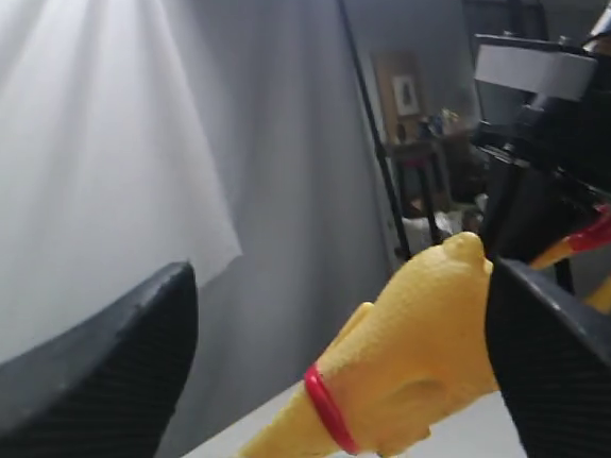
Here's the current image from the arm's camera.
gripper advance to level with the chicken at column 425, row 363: 4.4 in
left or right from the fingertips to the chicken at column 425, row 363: Right
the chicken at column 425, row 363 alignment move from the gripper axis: 1.6 in to the right and 4.1 in down
